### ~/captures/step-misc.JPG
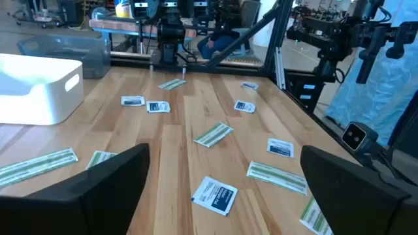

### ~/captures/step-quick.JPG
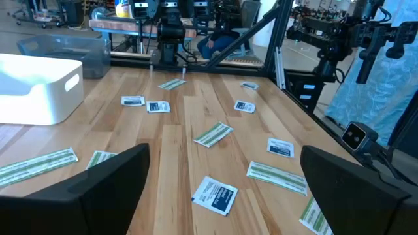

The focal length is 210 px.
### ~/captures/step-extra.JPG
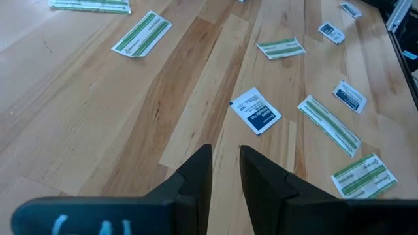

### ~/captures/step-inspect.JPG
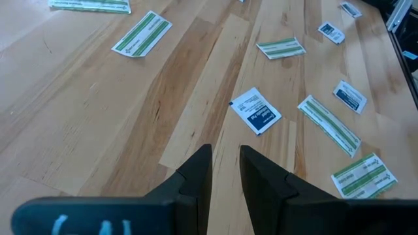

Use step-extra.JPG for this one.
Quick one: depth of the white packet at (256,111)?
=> ~9.9 in
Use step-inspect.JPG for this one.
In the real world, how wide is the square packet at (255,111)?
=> ~2.0 in
